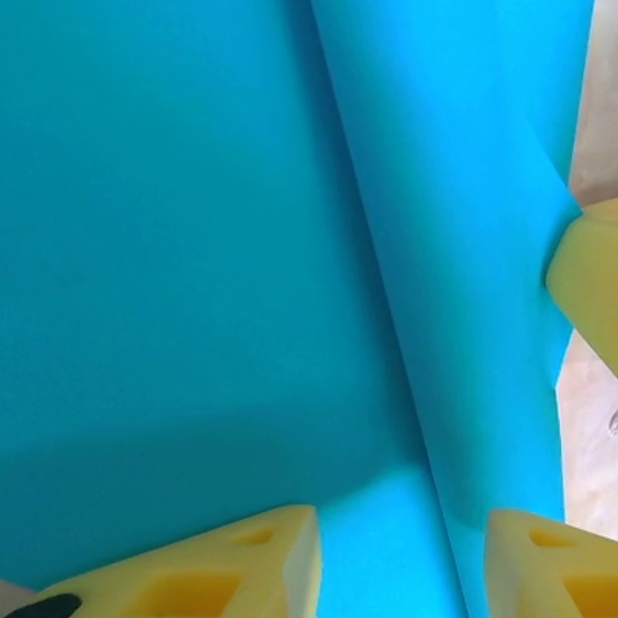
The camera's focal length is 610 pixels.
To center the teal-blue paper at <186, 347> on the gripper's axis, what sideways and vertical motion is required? Left: 27 mm, up: 36 mm.
